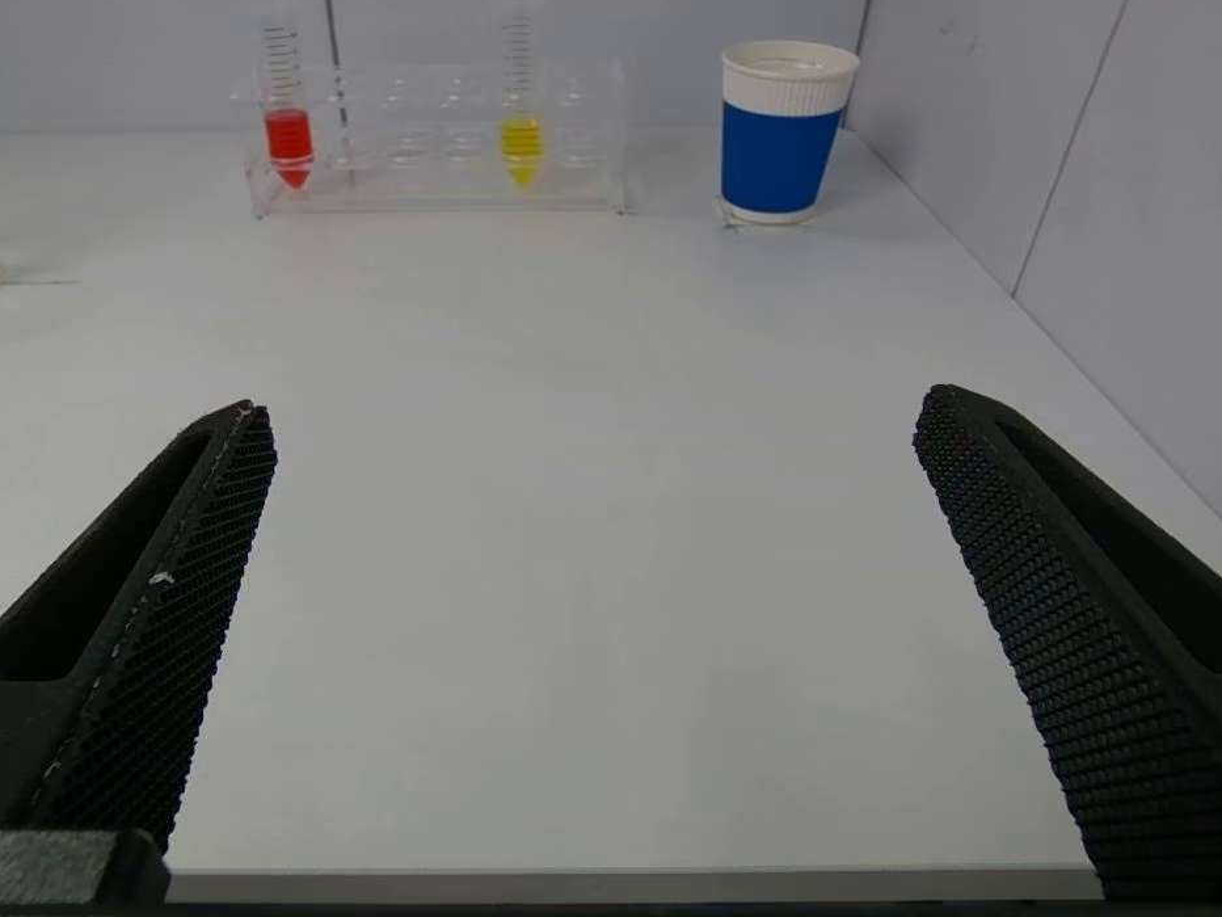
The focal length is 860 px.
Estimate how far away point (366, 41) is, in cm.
64.1
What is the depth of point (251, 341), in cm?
41.6
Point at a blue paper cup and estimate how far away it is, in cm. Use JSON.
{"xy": [788, 79], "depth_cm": 45.7}
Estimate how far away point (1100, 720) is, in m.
0.084
